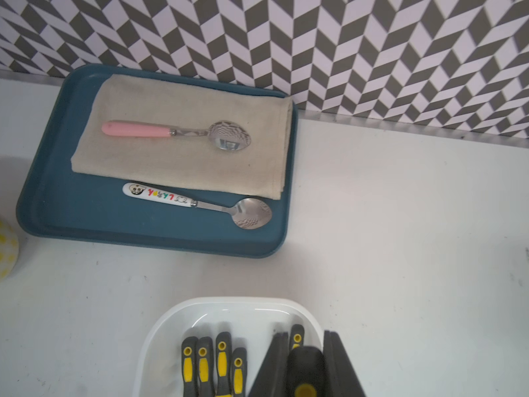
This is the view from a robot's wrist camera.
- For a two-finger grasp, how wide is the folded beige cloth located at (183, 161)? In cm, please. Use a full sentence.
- Measured across, the folded beige cloth located at (183, 161) comes to 14.1 cm.
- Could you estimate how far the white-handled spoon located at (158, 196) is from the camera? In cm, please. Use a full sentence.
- The depth of the white-handled spoon located at (158, 196) is 27.8 cm.
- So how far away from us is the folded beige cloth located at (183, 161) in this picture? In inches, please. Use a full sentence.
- The camera sees the folded beige cloth located at (183, 161) at a depth of 11.6 in.
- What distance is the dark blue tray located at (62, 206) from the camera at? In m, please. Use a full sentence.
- The distance between the lens and the dark blue tray located at (62, 206) is 0.281 m.
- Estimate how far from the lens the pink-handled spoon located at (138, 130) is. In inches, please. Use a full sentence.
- The camera is separated from the pink-handled spoon located at (138, 130) by 11.5 in.
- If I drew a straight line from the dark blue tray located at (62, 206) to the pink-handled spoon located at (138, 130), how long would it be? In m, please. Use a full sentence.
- The straight-line distance between the dark blue tray located at (62, 206) and the pink-handled spoon located at (138, 130) is 0.130 m.
